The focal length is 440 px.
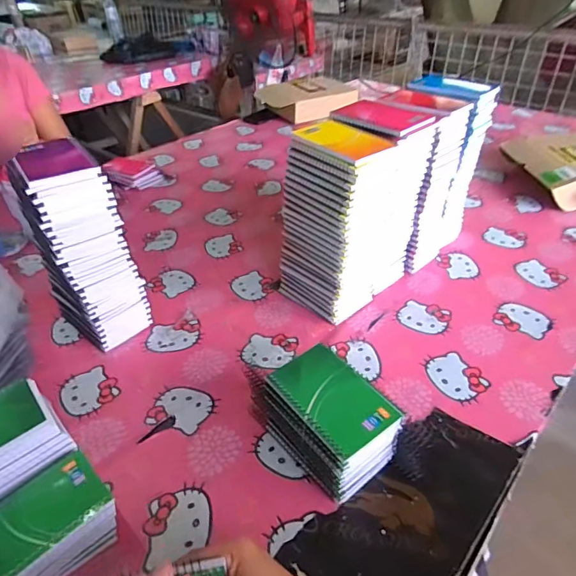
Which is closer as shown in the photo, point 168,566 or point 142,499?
point 168,566

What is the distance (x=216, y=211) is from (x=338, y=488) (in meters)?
0.73

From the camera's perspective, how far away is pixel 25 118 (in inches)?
47.57

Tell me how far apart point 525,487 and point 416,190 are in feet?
3.77

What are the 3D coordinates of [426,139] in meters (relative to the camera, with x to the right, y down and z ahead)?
(0.200, -0.213, 0.633)

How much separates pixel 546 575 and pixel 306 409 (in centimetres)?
123.6

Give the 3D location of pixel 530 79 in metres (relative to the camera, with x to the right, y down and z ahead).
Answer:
(0.871, -0.749, 1.582)

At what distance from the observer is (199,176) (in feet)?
3.93

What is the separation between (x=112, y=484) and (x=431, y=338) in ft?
1.59

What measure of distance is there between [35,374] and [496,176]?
1096 mm

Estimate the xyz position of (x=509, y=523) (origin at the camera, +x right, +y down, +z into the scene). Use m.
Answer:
(0.647, 0.690, 1.288)

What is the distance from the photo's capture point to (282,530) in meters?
0.47

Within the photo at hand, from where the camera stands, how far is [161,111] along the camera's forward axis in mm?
2534

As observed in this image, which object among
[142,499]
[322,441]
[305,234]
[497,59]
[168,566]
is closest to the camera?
[168,566]

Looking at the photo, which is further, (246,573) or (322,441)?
(322,441)

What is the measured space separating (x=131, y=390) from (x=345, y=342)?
319 millimetres

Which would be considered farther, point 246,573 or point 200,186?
point 200,186

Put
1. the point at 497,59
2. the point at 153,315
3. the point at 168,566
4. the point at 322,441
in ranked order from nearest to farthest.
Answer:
the point at 168,566 < the point at 322,441 < the point at 153,315 < the point at 497,59

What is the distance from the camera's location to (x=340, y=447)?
0.42 m

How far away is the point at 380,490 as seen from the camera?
1.636 feet

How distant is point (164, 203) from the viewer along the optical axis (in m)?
1.08

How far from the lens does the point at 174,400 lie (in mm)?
605

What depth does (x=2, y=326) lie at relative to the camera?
22.60 inches
